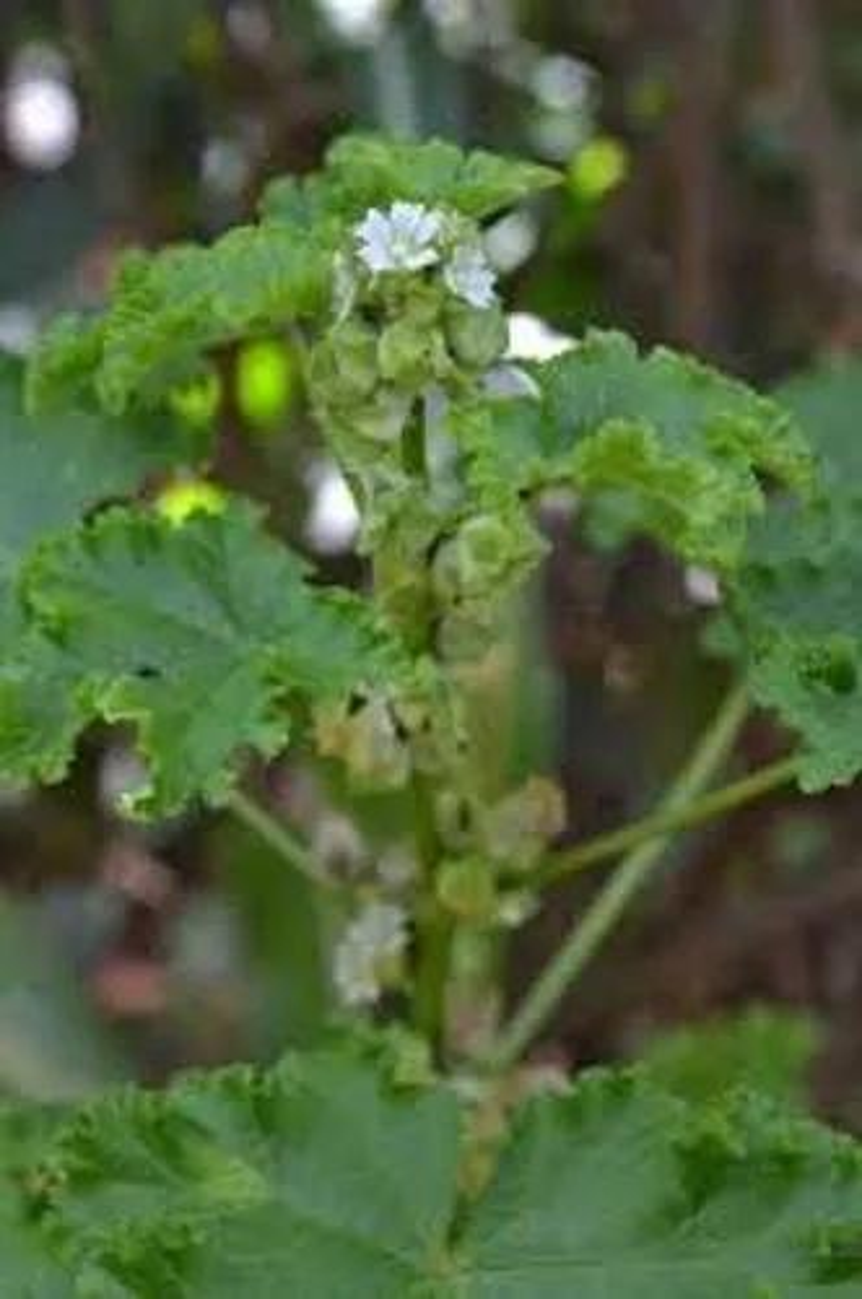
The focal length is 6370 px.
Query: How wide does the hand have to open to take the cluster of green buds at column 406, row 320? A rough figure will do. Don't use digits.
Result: Two centimetres
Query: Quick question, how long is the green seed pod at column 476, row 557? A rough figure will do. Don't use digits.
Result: One centimetre
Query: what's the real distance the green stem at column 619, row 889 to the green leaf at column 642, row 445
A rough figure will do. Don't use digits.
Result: Eleven centimetres
